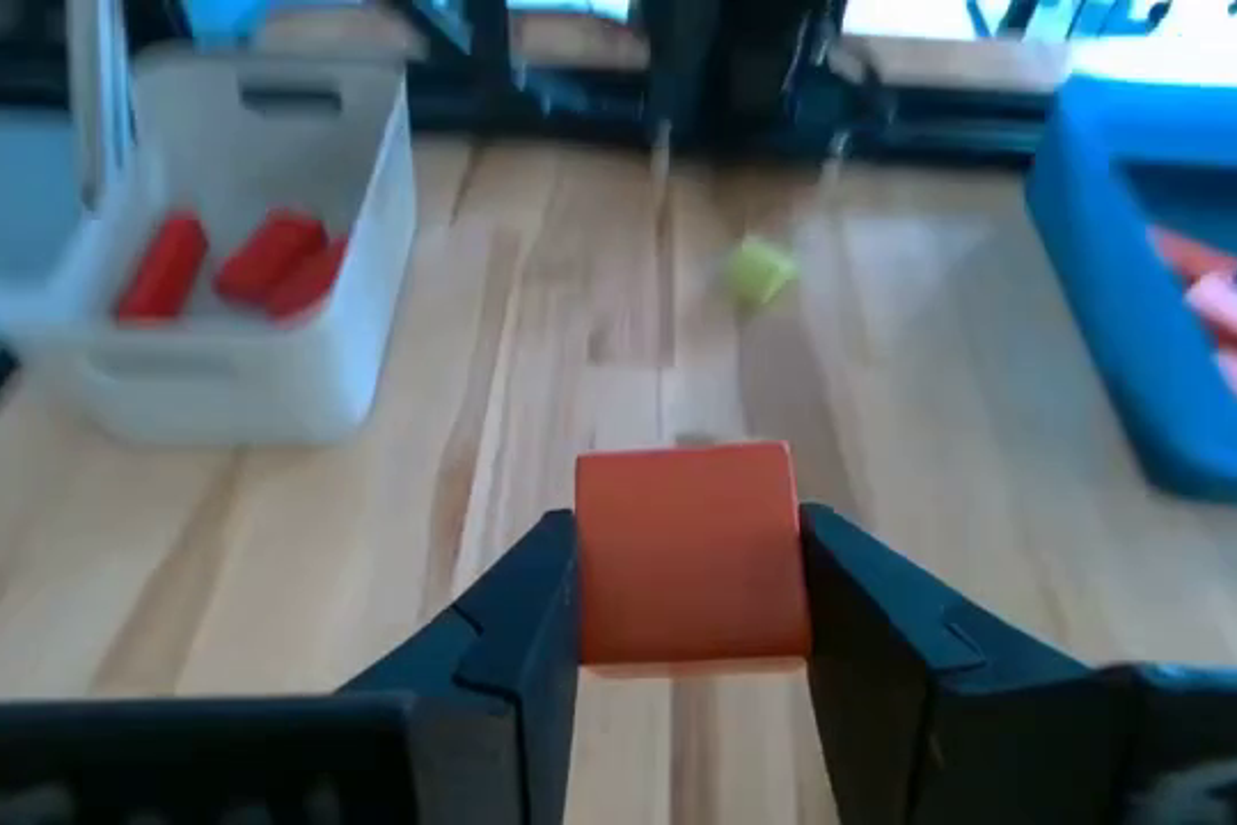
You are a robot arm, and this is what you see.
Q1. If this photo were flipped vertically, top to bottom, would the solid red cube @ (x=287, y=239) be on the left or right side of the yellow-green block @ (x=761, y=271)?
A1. left

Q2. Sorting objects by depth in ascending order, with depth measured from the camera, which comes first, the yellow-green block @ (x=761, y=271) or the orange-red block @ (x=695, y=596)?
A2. the orange-red block

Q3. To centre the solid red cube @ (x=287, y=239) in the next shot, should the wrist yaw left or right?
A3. left

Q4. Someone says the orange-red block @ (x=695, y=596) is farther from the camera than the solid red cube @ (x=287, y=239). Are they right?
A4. no

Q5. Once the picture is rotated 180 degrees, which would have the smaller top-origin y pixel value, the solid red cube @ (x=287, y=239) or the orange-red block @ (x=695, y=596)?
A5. the orange-red block

